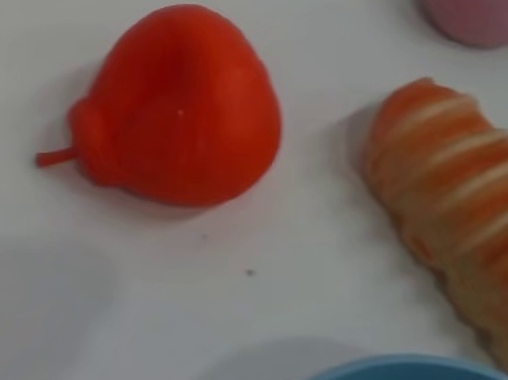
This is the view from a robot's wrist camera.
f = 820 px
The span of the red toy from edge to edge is 80mm.
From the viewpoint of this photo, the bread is 329mm away.
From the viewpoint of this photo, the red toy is 315mm away.
